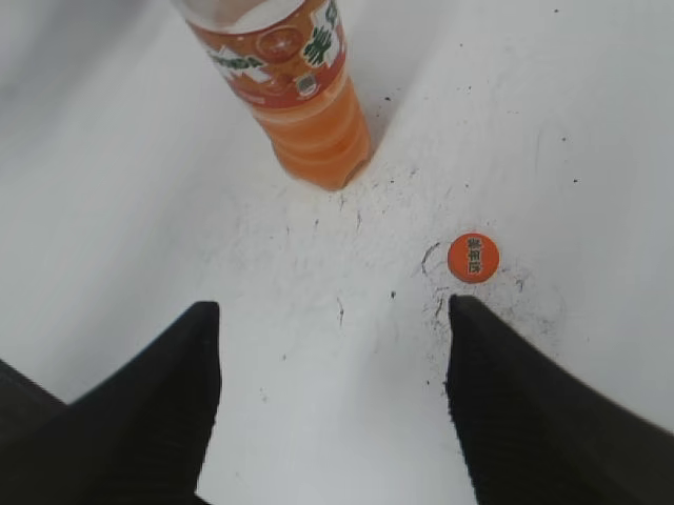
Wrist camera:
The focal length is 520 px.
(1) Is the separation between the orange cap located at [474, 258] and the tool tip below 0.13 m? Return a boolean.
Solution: false
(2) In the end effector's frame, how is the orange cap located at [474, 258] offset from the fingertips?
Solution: 0.086 m right, 0.067 m down and 0.169 m forward
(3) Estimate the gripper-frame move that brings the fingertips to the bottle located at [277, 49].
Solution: 0.019 m left, 0.055 m up and 0.108 m forward
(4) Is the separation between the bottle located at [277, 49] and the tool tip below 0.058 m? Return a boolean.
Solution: false
